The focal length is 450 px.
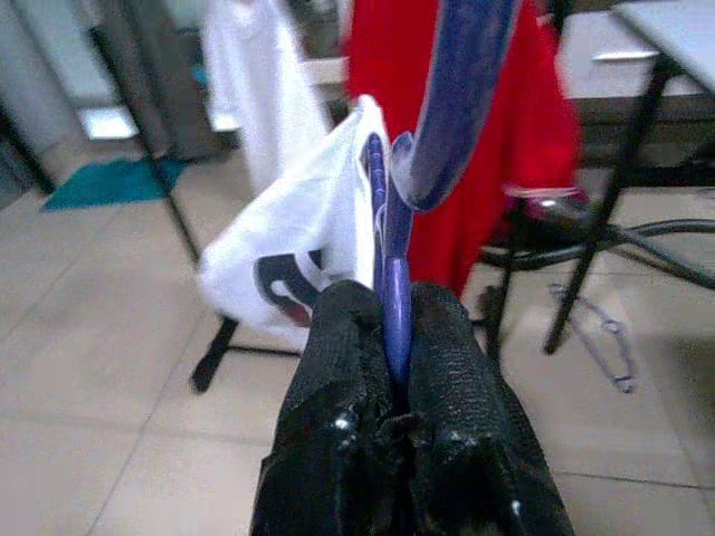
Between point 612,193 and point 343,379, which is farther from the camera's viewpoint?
point 612,193

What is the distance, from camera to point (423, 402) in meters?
0.062

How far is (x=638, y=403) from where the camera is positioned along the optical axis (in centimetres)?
90.4

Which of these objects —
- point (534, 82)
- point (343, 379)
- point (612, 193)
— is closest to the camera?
point (343, 379)

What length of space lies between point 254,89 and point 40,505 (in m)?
0.884

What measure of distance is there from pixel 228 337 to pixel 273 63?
721mm

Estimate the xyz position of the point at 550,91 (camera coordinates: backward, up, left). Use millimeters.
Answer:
(-488, 185, -207)

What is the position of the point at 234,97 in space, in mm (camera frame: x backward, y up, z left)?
(-715, 261, 200)

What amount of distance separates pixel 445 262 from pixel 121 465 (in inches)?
30.15

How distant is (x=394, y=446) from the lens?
0.060m

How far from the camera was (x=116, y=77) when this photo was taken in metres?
0.693

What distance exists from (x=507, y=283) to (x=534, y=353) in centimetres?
26.8

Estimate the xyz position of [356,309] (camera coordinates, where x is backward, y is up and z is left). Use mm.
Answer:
(-78, -8, 0)

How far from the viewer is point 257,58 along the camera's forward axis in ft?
1.928

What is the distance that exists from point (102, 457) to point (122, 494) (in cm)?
9.8

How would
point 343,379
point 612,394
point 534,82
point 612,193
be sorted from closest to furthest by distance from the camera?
point 343,379 → point 534,82 → point 612,193 → point 612,394

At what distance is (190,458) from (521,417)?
3.226 feet

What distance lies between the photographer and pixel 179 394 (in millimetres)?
998

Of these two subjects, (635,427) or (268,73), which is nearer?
(268,73)

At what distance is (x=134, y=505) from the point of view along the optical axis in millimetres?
849

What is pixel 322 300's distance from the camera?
0.279ft

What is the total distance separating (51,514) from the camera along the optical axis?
0.856m
